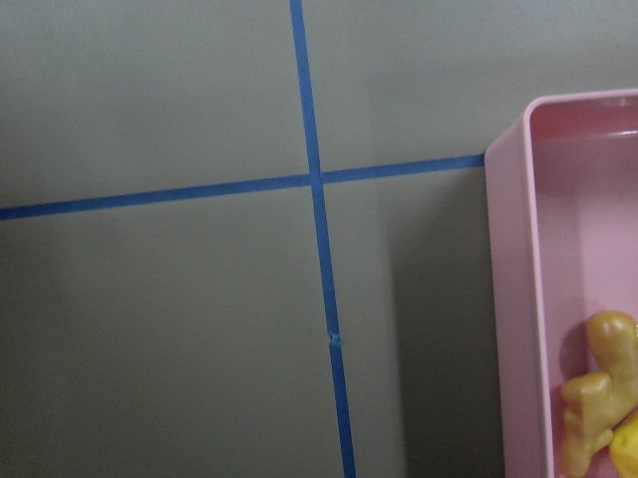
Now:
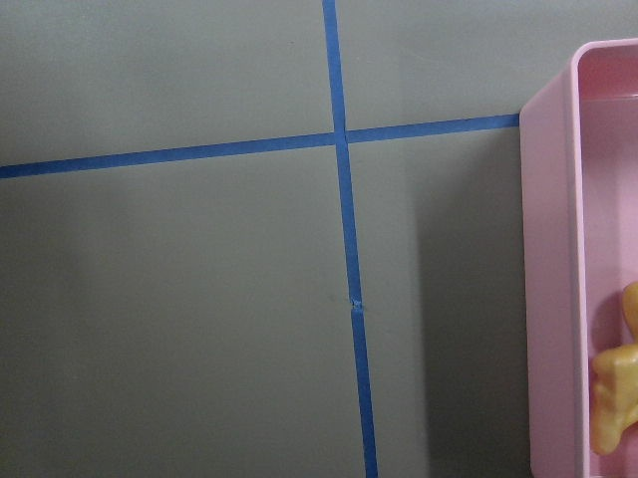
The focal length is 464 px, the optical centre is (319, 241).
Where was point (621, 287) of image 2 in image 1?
[586, 317]
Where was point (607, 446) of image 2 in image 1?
[577, 471]
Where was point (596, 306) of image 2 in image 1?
[563, 335]
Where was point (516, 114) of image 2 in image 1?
[482, 155]
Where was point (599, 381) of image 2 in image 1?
[568, 409]
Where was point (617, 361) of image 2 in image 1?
[584, 390]
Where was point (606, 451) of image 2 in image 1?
[576, 475]
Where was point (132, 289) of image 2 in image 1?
[116, 327]
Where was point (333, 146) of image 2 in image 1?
[309, 187]
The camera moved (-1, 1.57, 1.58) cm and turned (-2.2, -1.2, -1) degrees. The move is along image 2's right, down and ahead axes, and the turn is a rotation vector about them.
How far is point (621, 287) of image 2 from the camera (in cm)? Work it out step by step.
Match in image 1: (586, 317)
Lens distortion: small
Corrected for the turn = (586, 317) rotated by (2.2, 1.2, 1) degrees = (596, 304)
Parallax in x = 596 - 621 = -25 px
Pixels from centre = 596 - 319 = 277 px
Depth = (focal length * move right - pixels from centre * move ahead) / parallax = (464 * (-1) - 277 * 1.58) / (-25) = (-464 - 437.66) / (-25) = -901.66 / (-25) = 36.1 cm
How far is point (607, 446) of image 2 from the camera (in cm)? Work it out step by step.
Match in image 1: (577, 471)
Lens distortion: small
Corrected for the turn = (577, 471) rotated by (2.2, 1.2, 1) degrees = (581, 456)
Parallax in x = 581 - 607 = -26 px
Pixels from centre = 581 - 319 = 262 px
Depth = (focal length * move right - pixels from centre * move ahead) / parallax = (464 * (-1) - 262 * 1.58) / (-26) = (-464 - 413.96) / (-26) = -877.96 / (-26) = 33.8 cm
